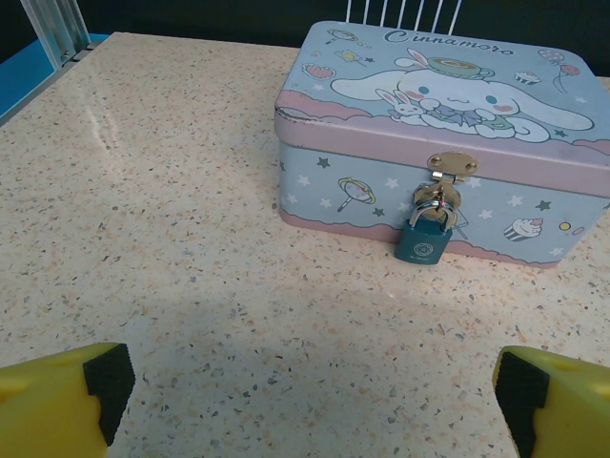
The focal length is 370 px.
Does the padlock fall inside the left half of the frame?
=> no
If the camera pans right, will the padlock drift toward the middle of the frame?
=> yes
